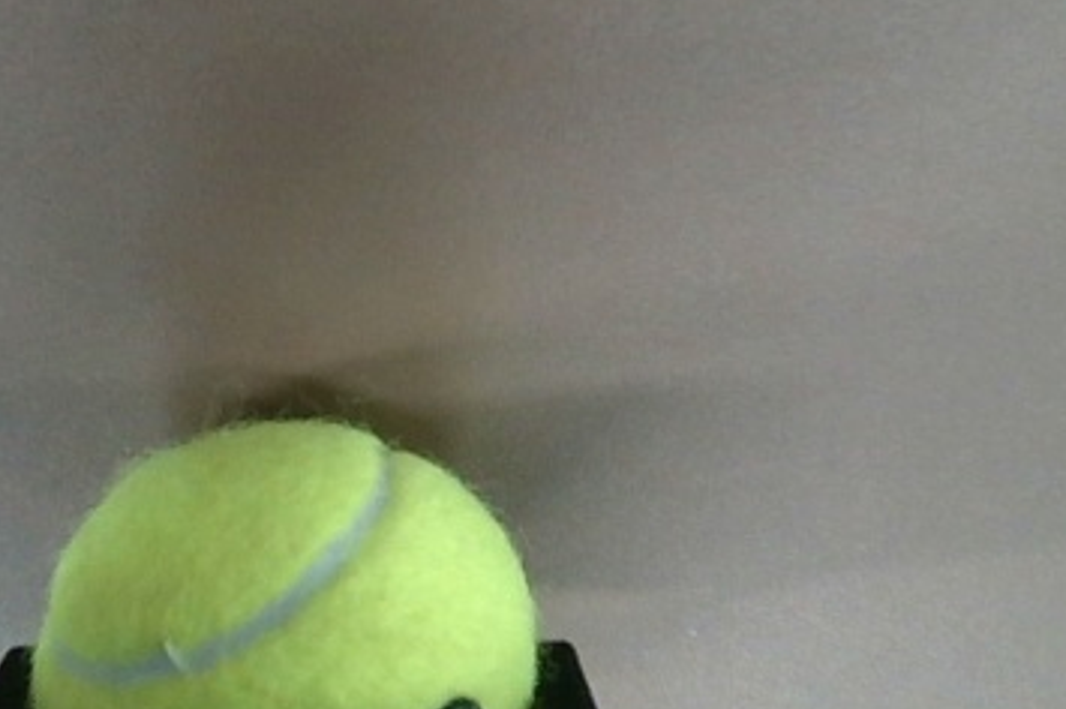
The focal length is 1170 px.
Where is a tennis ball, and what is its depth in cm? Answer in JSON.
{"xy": [283, 662], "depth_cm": 11.3}
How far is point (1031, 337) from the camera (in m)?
0.151
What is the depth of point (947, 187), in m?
0.140
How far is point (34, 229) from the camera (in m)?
0.146
